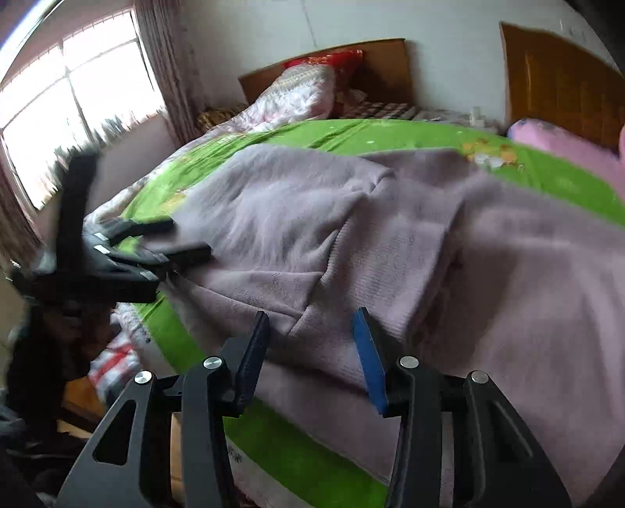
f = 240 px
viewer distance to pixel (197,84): 173 cm
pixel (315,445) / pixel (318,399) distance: 3 cm
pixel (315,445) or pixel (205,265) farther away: pixel (205,265)
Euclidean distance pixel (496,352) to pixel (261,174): 27 cm
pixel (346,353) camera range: 11 cm
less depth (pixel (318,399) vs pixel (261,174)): pixel (318,399)
